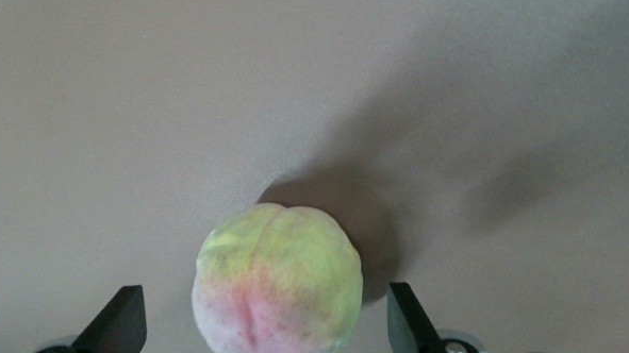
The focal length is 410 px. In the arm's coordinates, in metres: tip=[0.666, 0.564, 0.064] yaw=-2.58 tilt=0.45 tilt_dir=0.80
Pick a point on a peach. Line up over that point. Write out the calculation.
Peach: pixel (278, 289)
Going straight down, the gripper lands at: (267, 291)
Error right in the image ≈ 0.004 m
Error up in the image ≈ 0.001 m
Image right, in the arm's axes = (cos(yaw), sin(yaw)) = (cos(-2.58), sin(-2.58)) = (-0.846, -0.533)
Image up, in the arm's axes = (-sin(yaw), cos(yaw)) = (0.533, -0.846)
Move = error right × image right + error up × image up = 0.004 × (-0.846, -0.533) + 0.001 × (0.533, -0.846) = (-0.003, -0.003) m
Goal = tip + move = (0.666, 0.564) + (-0.003, -0.003) = (0.663, 0.561) m
Length of the move = √((-0.003)² + (-0.003)²) = 0.004 m
Lined up to begin with (within 0.02 m)? 0.004 < 0.02, so yes
